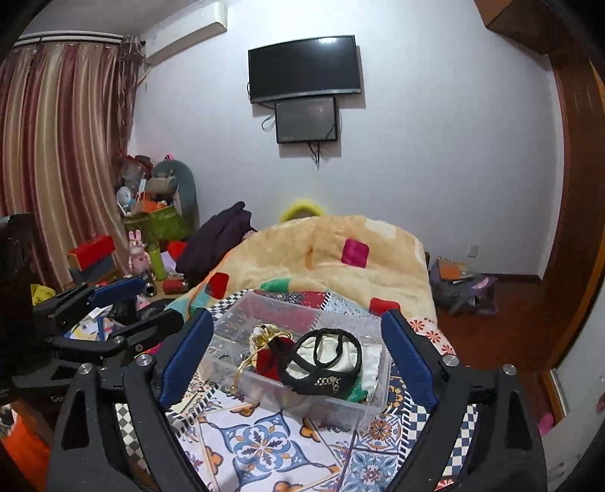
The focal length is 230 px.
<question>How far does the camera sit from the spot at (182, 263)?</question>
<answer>Roughly 90.1 centimetres.</answer>
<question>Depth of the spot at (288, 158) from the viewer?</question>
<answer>I'd say 148.9 centimetres.</answer>
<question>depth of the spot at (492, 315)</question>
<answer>Roughly 106.0 centimetres from the viewpoint.</answer>
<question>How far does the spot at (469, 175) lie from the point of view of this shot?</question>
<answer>Looks like 117.8 centimetres.</answer>
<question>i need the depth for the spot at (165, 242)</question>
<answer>The spot at (165, 242) sits about 126.6 centimetres away.</answer>
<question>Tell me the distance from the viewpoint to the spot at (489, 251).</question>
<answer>Maybe 131.8 centimetres.</answer>
